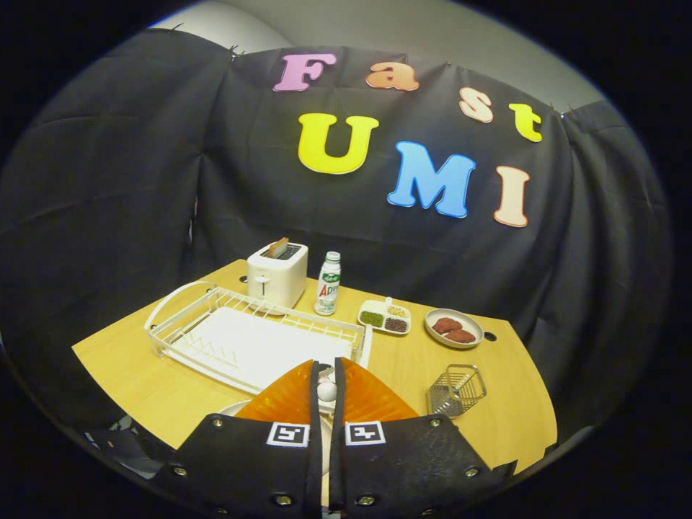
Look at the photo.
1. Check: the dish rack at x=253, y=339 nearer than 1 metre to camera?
yes
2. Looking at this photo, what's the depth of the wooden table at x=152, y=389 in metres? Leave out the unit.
0.251
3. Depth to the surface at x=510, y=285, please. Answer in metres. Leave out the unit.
0.864
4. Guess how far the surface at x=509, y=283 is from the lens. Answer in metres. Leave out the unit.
0.866
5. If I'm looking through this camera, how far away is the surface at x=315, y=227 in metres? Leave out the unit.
0.944
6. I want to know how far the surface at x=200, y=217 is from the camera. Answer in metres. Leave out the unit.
0.926
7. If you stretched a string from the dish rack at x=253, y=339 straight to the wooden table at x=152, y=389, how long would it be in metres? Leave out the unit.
0.269
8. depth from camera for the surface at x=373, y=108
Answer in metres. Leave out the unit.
0.795
